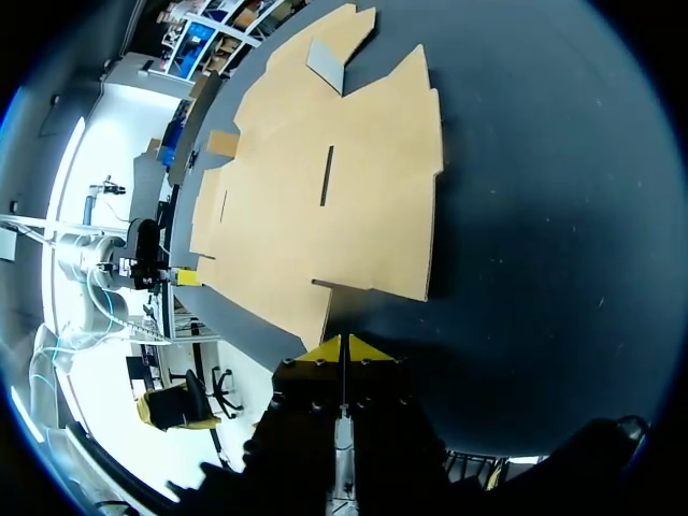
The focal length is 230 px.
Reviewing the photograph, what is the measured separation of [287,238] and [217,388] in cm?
257.6

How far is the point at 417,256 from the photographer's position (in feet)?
0.306

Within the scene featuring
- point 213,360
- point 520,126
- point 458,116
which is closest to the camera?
point 520,126

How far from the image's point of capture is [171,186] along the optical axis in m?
1.245

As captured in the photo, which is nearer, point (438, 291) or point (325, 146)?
point (438, 291)

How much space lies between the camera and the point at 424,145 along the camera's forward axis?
3.62 inches

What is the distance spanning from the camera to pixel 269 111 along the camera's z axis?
222mm

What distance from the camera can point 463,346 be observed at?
83 mm

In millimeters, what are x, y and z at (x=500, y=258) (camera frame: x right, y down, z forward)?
(62, 0, 77)

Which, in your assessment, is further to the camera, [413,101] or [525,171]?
[413,101]

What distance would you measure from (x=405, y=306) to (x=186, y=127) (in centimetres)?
210.7

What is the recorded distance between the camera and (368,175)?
0.121 meters

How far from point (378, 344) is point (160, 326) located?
155.9 centimetres

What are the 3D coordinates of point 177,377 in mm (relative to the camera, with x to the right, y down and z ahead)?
(-1887, 1333, 1743)

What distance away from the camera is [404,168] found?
4.01 inches

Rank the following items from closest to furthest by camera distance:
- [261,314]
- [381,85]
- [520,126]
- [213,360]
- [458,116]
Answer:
[520,126] → [458,116] → [381,85] → [261,314] → [213,360]

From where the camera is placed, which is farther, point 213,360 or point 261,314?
point 213,360

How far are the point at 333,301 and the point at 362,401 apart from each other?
0.070 m

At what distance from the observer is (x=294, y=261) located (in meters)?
0.156

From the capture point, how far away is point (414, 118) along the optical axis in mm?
97

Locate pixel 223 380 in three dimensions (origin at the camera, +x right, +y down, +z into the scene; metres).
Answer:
(-1.304, 1.280, 1.883)

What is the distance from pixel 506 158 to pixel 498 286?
0.057 meters

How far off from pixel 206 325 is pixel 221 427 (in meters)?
3.523
